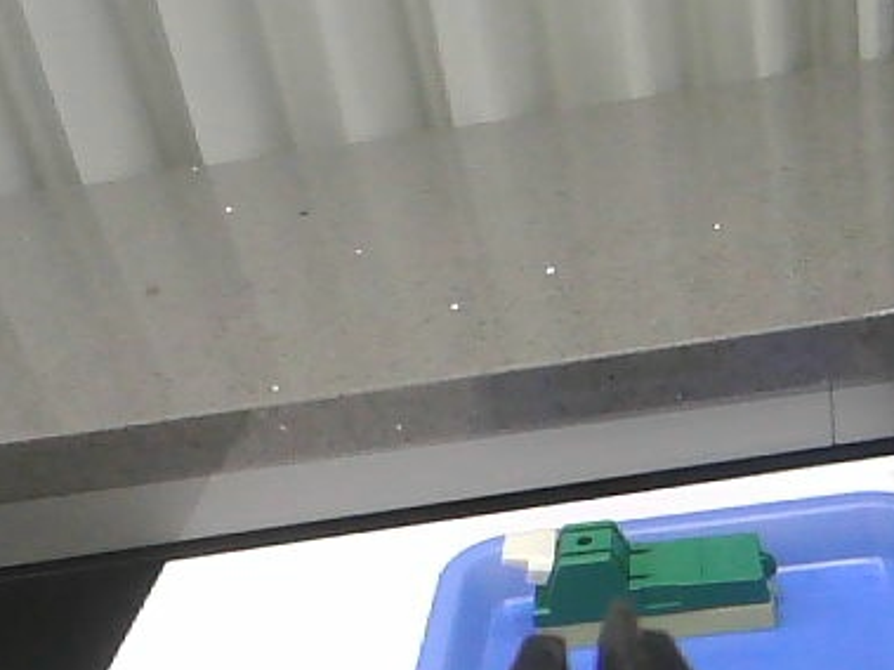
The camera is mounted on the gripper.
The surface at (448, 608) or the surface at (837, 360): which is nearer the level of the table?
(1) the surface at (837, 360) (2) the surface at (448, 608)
2

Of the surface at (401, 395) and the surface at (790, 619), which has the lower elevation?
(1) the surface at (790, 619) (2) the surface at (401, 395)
1

